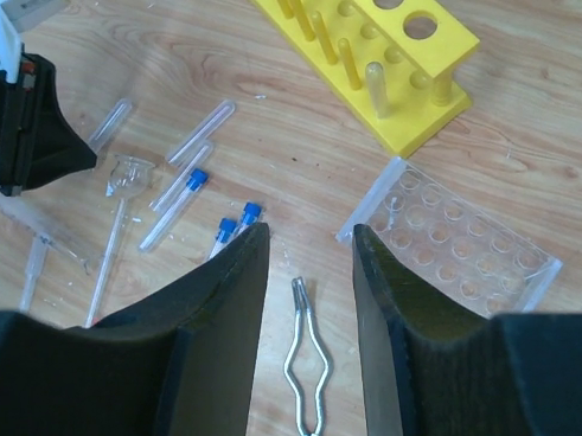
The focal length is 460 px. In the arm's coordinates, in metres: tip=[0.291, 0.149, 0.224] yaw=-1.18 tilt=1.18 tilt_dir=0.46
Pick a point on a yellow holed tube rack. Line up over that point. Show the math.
Yellow holed tube rack: at (334, 14)
Where the gripper would land: (371, 285)
Gap right in the image ≈ -0.023 m
Gap up in the image ≈ 0.229 m
Image right, in the arm's axes = (cos(yaw), sin(yaw)) = (cos(-1.18), sin(-1.18)) = (0.381, -0.925)
Image up, in the arm's axes = (-sin(yaw), cos(yaw)) = (0.925, 0.381)
Move = gap right × image right + gap up × image up = -0.023 × (0.381, -0.925) + 0.229 × (0.925, 0.381) = (0.203, 0.109) m
Target = tip + move = (0.291, 0.149) + (0.203, 0.109) = (0.494, 0.258) m
Length of the move = √(0.203² + 0.109²) = 0.230 m
Lined up before moving (within 0.02 m)? 0.230 ≥ 0.02, so no
